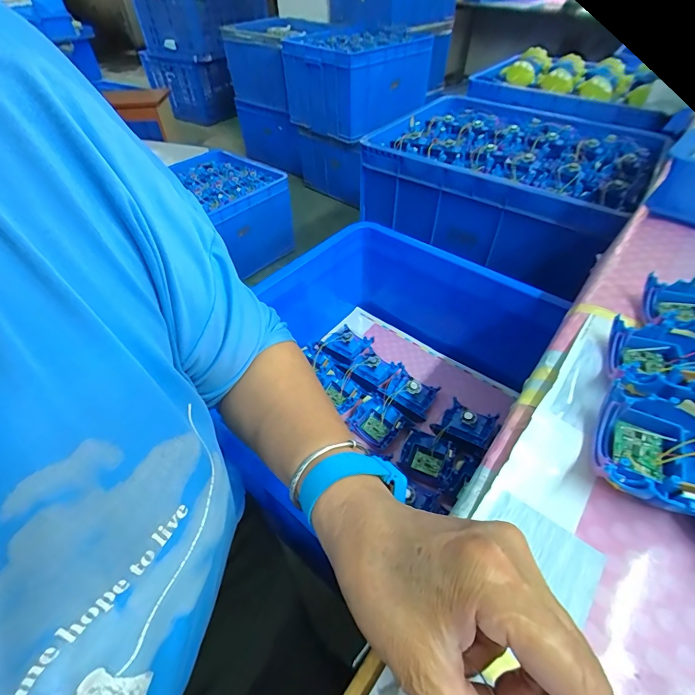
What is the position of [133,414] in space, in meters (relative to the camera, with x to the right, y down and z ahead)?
(-0.105, 0.033, 0.183)

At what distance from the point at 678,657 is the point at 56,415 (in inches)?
13.28

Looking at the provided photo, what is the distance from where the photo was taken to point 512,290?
57.7 cm

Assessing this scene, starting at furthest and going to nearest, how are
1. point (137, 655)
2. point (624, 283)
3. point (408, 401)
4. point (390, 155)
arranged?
point (390, 155) > point (408, 401) > point (624, 283) > point (137, 655)

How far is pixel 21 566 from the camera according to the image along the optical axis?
0.485 ft

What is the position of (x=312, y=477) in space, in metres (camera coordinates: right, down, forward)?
(-0.022, 0.082, 0.234)

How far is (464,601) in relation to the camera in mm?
146

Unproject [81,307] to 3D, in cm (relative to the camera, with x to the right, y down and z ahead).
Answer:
(-11.4, -1.7, 15.9)

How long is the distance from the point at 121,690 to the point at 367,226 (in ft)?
2.177

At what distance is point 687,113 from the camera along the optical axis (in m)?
0.792

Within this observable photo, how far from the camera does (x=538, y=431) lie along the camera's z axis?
0.294 meters

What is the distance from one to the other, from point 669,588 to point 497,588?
0.560 ft

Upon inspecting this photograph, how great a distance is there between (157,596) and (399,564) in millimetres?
133

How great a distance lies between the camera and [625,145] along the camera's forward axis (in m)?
0.760

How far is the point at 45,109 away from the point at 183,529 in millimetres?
206

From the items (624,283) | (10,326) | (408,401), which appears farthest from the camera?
(408,401)

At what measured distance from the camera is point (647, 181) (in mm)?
703

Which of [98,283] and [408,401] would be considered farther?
[408,401]

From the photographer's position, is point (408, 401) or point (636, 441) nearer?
point (636, 441)

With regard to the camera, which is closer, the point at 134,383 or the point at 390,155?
the point at 134,383

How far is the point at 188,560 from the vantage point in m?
0.212

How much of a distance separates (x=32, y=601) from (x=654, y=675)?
0.306 metres

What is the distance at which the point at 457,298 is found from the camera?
666mm
